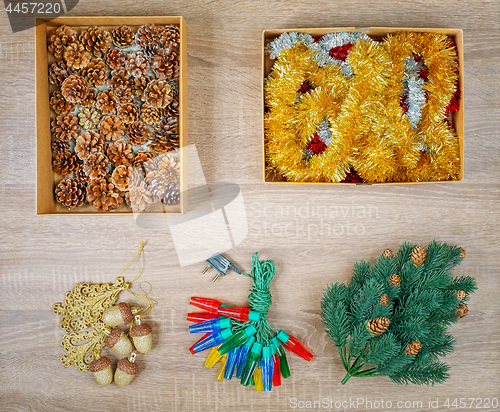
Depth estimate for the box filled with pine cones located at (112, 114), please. 68.3 centimetres
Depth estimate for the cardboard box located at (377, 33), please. 68.1 centimetres
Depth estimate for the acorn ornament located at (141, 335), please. 68.8 centimetres
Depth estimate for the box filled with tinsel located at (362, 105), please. 65.5 centimetres
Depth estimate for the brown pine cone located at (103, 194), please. 67.5 centimetres
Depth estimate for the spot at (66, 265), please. 71.5 centimetres
